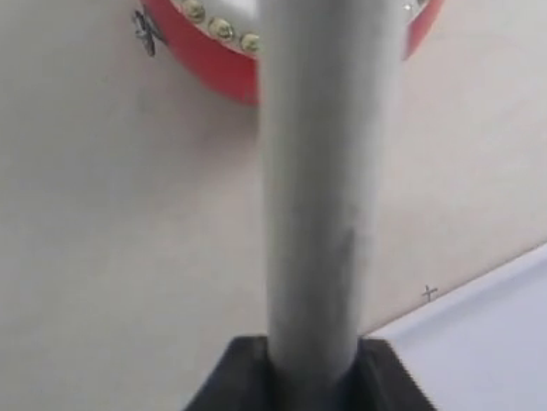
Query: Check whether the distance from the camera to the point at (37, 42) is below 6 inches. Return JSON.
Result: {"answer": false}
Query: What's the camera depth reading for the point at (4, 369), in inches? No need to be exact. Return JSON.
Result: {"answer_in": 14}
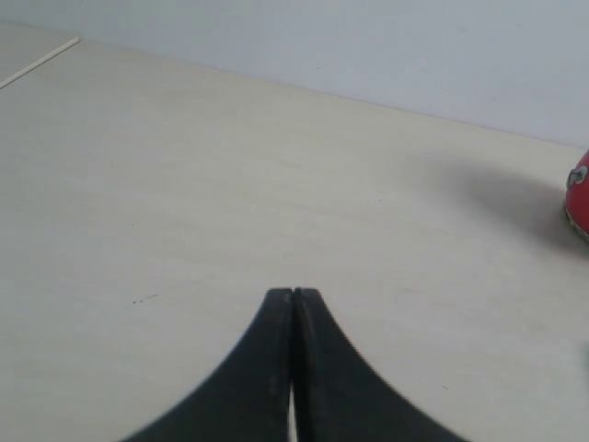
Query: Check whether the distance from the camera to the point at (51, 412) is below 20 inches. Return JSON.
Result: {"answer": true}
Query: What's the camera depth reading for the point at (228, 95), in inches? No need to be exact. Return JSON.
Result: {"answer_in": 24}
